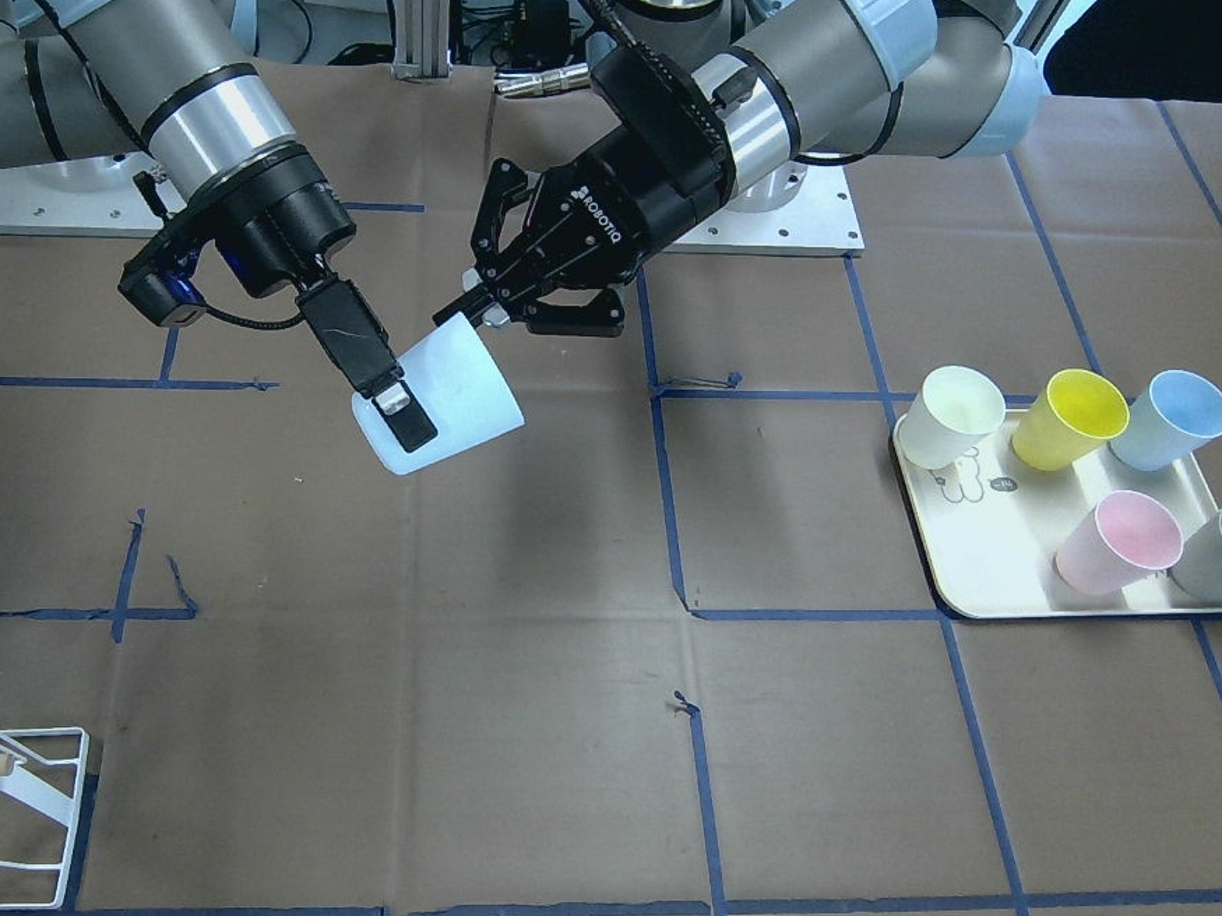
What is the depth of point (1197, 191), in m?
1.164
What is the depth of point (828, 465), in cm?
94.9
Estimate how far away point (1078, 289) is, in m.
1.084
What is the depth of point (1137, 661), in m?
0.866
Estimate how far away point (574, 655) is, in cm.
84.0
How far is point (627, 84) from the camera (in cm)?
50.4
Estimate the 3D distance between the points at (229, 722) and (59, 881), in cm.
16.5
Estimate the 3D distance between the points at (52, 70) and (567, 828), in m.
0.647
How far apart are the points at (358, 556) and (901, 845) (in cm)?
50.8
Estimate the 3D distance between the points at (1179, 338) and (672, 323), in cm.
55.1
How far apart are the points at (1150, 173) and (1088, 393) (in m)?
0.442
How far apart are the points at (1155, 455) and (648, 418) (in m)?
0.482
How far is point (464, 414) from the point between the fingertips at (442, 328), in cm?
6.3
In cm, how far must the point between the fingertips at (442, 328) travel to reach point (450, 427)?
6.8
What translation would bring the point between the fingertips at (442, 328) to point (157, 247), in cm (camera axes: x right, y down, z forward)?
-15.5, -3.7, -5.3
